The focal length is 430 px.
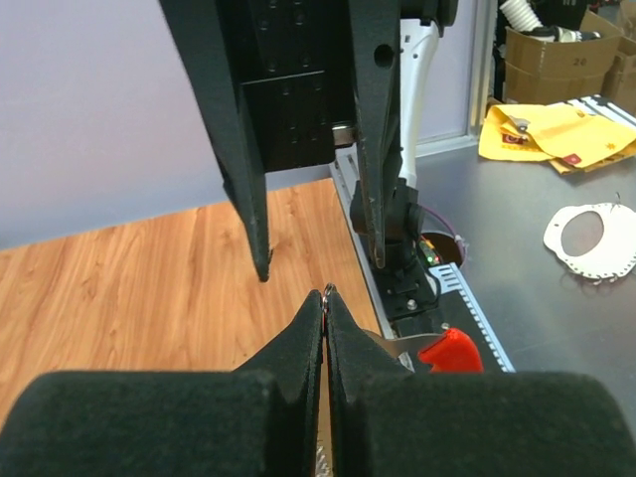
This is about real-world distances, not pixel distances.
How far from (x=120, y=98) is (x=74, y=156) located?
5.78 inches

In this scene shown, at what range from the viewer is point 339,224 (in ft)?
2.353

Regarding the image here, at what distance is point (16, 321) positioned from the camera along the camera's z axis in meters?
0.666

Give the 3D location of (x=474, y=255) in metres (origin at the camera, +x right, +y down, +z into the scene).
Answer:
(0.227, 0.025, 0.616)

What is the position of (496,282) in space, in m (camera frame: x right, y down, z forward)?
(0.242, 0.060, 0.575)

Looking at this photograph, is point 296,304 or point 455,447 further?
point 296,304

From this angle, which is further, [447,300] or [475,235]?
[475,235]

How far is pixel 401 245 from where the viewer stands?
1.832 feet

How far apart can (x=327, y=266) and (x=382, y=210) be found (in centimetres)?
48.6

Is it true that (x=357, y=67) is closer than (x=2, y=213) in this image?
Yes

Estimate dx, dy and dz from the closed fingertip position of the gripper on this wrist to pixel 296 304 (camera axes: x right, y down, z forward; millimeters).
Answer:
(-32, 73, 455)

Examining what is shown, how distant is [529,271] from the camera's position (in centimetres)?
57.9

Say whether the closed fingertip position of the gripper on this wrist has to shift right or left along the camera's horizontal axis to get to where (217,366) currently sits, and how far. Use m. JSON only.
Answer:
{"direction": "left", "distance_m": 0.131}

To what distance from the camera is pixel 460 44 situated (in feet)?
2.420

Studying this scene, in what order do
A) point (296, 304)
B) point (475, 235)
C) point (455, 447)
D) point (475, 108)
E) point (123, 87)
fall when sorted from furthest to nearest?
point (475, 108) > point (123, 87) > point (475, 235) > point (296, 304) > point (455, 447)

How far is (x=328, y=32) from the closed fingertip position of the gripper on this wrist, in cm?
10.7

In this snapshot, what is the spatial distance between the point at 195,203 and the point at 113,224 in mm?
171

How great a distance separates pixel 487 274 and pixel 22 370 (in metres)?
0.656

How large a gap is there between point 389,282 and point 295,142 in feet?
1.368

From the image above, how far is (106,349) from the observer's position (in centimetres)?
59.7

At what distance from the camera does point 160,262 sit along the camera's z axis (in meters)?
0.716

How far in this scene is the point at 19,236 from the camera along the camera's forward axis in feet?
2.826

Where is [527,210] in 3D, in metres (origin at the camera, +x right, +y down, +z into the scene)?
(0.330, -0.045, 0.669)

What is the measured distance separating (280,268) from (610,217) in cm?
49.7

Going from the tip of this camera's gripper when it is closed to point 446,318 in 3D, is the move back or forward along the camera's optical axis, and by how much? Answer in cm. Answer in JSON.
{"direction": "forward", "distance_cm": 39.5}

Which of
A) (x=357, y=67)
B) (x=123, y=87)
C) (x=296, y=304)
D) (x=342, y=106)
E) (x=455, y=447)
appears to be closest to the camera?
(x=455, y=447)

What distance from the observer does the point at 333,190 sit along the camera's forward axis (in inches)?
30.98
